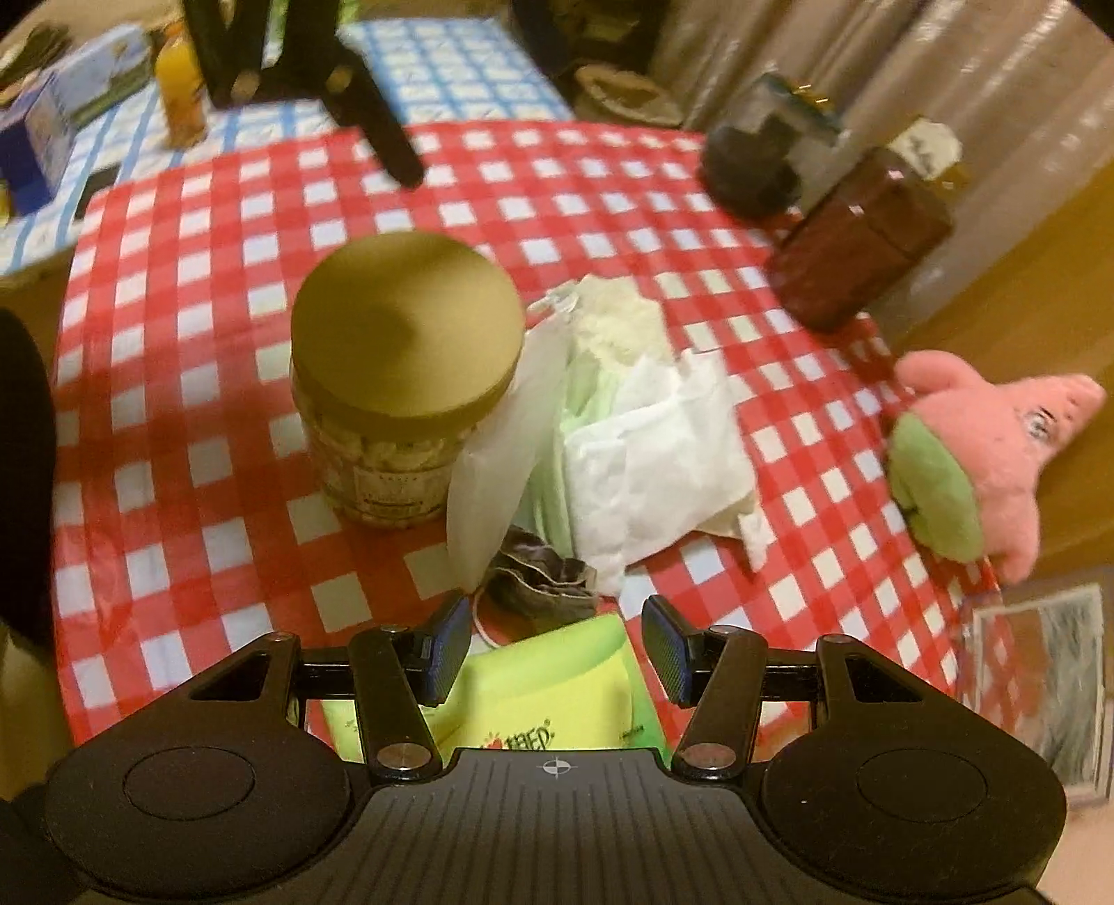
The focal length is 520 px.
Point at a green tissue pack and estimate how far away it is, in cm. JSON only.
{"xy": [544, 690], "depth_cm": 18.1}
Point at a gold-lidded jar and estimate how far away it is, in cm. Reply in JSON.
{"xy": [408, 363], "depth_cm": 16.6}
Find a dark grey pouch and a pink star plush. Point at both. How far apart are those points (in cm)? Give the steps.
Dark grey pouch: pixel (544, 575), depth ≈ 23.1 cm
Pink star plush: pixel (975, 453), depth ≈ 31.5 cm
Gap in the image plane ≈ 34.6 cm
Depth gap = 31.5 - 23.1 = 8.4 cm
Straight-line distance = √(gap in the image plane² + depth gap²) = √(34.6² + 8.4²) = 35.6 cm
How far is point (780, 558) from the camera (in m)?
0.337
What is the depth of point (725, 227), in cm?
47.5
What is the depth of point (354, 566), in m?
0.255
